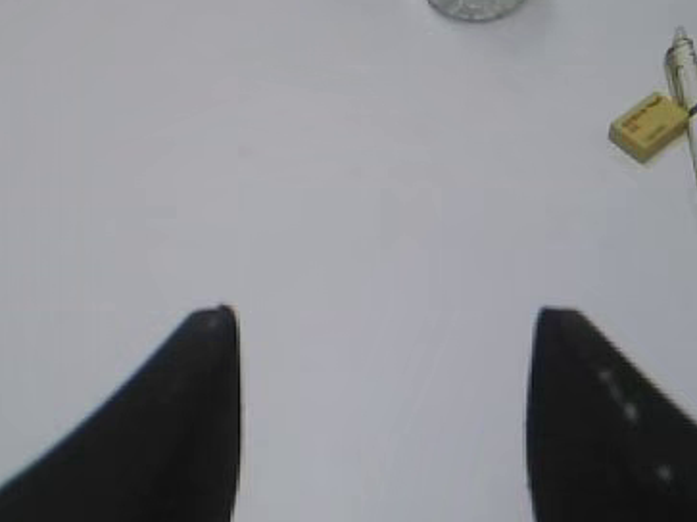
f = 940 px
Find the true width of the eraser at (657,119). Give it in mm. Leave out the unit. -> 22
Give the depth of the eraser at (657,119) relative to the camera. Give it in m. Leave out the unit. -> 0.442
